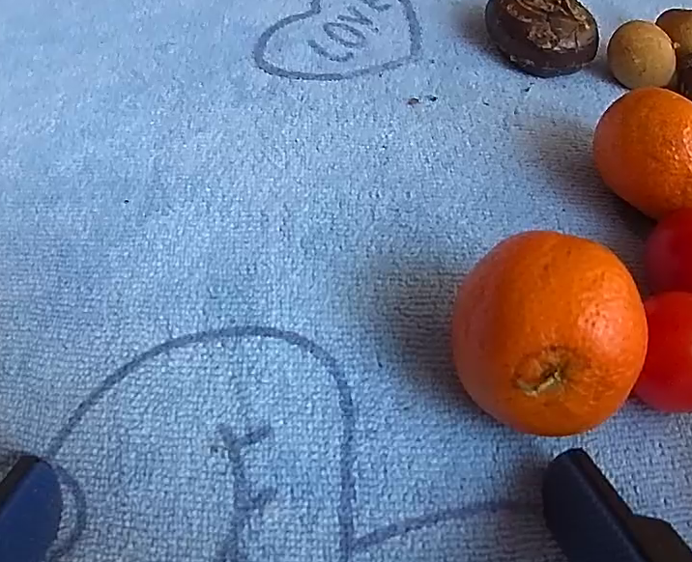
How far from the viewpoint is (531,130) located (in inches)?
6.77

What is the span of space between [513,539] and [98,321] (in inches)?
3.95

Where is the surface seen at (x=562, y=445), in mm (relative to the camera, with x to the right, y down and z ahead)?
(45, 34, 115)

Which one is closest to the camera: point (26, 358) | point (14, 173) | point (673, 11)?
point (26, 358)

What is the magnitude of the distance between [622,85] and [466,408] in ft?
0.473

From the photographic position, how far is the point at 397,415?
11.7 centimetres

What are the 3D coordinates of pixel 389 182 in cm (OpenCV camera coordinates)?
(1.2, -2.6, 15.6)

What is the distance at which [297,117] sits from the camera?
0.557ft

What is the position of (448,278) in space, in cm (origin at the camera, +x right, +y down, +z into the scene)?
(2.4, -0.1, 13.8)

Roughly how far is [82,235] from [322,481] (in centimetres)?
8.7

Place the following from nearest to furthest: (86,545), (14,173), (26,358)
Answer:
(86,545)
(26,358)
(14,173)

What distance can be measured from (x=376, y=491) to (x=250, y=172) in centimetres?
9.0

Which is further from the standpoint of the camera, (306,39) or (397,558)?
(306,39)

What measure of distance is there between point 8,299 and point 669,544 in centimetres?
14.8

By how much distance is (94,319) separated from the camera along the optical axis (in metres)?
0.127

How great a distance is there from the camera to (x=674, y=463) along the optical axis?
11.2 centimetres

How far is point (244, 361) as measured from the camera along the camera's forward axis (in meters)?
0.123

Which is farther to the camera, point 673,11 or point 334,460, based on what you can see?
point 673,11

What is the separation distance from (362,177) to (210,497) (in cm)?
9.1

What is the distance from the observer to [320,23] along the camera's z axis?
202 millimetres

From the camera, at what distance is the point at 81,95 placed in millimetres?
175

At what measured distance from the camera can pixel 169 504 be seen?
4.08 inches
